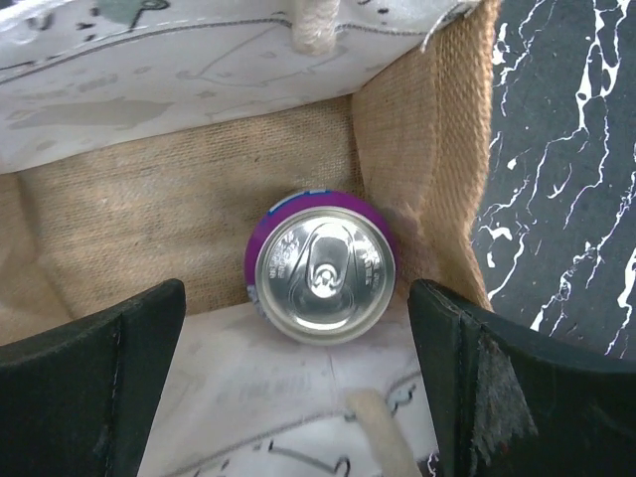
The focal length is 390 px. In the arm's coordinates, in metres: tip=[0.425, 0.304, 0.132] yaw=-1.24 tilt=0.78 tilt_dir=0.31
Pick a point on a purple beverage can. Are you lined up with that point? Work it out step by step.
Purple beverage can: at (321, 250)
Going straight down, the gripper lands at: (297, 285)
Error right in the picture ≈ 0.009 m
Error up in the picture ≈ 0.014 m
Picture right, in the arm's axes = (cos(yaw), sin(yaw)) = (cos(-1.24), sin(-1.24)) = (0.325, -0.946)
Picture up, in the arm's axes = (-sin(yaw), cos(yaw)) = (0.946, 0.325)
Move = error right × picture right + error up × picture up = 0.009 × (0.325, -0.946) + 0.014 × (0.946, 0.325) = (0.016, -0.004) m
Goal = tip + move = (0.425, 0.304) + (0.016, -0.004) = (0.441, 0.300) m
Distance to move = √(0.016² + (-0.004)²) = 0.016 m
Lined up (within 0.02 m)? 0.016 < 0.02, so yes
